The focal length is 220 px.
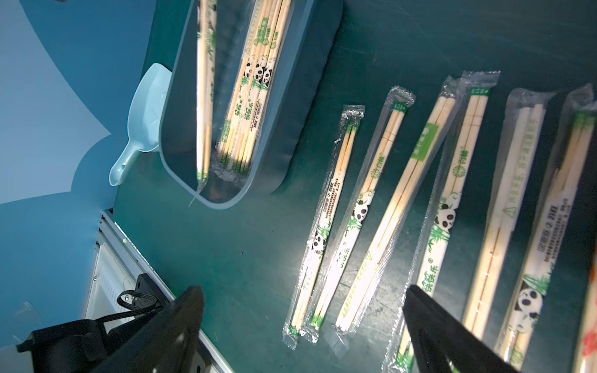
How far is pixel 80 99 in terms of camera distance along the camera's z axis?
0.40m

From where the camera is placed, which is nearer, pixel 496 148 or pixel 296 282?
pixel 496 148

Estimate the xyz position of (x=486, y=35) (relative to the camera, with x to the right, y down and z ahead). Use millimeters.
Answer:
(134, -101, 156)

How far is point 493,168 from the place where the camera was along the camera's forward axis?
0.15m

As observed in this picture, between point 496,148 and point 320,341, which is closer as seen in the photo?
point 496,148

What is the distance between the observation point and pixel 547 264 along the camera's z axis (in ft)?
0.45

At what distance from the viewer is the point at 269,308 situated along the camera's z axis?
247 mm

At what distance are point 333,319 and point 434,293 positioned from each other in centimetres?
8.9

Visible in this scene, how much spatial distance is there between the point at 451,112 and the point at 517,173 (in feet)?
0.18

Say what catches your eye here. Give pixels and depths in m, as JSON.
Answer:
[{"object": "pale blue scoop", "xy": [142, 120], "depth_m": 0.394}]

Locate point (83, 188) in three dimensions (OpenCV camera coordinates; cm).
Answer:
(-44.4, 0.4, 45.7)

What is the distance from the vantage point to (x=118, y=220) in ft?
1.49

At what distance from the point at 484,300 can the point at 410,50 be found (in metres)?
0.18

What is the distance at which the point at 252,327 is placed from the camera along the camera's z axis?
0.26 m

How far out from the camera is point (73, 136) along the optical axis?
414mm

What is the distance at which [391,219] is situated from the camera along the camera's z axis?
0.18m

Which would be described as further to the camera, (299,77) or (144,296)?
(144,296)

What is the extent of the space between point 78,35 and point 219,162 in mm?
345
